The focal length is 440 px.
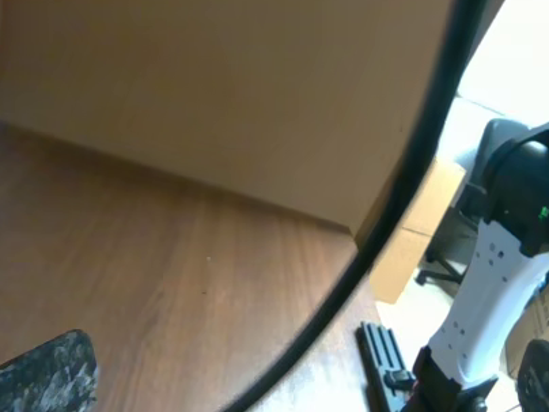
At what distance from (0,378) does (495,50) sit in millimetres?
2596

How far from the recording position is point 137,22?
31.53 inches

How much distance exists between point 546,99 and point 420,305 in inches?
53.01

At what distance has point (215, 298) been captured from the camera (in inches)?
26.86

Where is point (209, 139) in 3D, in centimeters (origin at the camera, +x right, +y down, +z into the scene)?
(-12.9, -13.6, 91.5)

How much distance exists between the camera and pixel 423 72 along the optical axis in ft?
2.802

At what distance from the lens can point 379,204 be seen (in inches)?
39.74

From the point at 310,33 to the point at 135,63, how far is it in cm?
32.9

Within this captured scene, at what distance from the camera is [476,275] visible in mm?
400

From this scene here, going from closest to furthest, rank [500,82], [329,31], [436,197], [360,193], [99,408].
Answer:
1. [99,408]
2. [329,31]
3. [360,193]
4. [436,197]
5. [500,82]

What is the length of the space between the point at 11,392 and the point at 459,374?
458 millimetres

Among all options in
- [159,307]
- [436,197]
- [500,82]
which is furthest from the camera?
[500,82]

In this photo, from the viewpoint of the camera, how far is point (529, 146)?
355 millimetres

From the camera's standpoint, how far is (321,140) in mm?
923

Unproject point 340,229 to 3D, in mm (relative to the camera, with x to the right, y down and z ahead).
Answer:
(155, 54, 1021)

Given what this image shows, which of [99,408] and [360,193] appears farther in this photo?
[360,193]

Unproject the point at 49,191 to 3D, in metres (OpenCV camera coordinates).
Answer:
(-0.370, -0.025, 0.765)

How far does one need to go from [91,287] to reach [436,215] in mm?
1838

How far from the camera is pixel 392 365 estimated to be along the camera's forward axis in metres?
0.649

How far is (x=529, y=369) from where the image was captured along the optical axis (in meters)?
0.090

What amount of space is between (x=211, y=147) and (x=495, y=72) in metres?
1.973

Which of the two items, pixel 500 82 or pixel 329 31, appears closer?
pixel 329 31

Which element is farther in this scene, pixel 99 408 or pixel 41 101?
pixel 41 101
